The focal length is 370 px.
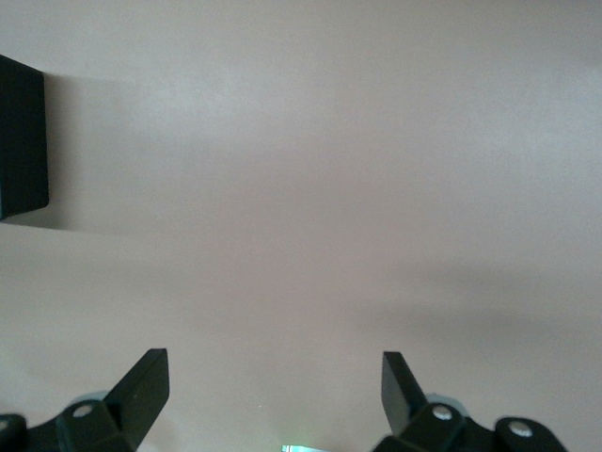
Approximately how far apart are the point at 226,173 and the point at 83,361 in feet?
1.488

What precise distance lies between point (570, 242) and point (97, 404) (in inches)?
25.81

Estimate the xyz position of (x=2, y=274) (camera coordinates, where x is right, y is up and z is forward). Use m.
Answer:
(-0.550, -0.086, 0.658)

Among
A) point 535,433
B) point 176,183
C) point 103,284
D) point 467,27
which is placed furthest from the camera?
point 103,284

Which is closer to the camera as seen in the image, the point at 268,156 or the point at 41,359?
the point at 268,156

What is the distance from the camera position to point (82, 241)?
0.632m

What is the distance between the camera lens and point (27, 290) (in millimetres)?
660

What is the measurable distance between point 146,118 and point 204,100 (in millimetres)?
102

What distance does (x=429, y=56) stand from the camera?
0.529 m

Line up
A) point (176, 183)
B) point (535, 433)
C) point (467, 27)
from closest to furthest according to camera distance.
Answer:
point (535, 433), point (467, 27), point (176, 183)

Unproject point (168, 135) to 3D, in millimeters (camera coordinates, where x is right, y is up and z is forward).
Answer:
(-217, 149, 585)

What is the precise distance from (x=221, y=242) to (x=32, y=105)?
362mm

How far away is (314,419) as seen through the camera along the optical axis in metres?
0.657

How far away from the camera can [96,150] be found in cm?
60.0

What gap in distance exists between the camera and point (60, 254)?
2.103 ft

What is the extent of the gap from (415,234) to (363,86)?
0.792 feet

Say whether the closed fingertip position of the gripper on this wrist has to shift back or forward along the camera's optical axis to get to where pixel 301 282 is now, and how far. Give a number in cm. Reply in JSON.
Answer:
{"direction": "forward", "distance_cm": 44.6}

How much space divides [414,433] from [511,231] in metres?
0.555

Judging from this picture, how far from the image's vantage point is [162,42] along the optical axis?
55.9cm

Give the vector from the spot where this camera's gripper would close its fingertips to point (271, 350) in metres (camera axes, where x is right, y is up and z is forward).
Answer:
(-0.046, -0.157, 0.475)

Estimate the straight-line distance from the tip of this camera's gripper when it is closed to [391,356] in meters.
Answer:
0.050

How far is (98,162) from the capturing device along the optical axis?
23.77 inches

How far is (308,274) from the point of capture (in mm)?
606

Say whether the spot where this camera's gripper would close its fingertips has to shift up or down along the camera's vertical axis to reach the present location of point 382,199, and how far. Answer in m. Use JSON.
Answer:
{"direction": "up", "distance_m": 0.104}

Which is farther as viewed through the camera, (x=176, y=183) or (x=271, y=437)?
(x=271, y=437)

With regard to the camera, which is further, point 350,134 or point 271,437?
point 271,437

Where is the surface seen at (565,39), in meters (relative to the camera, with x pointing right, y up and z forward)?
(0.370, 0.266, 0.510)
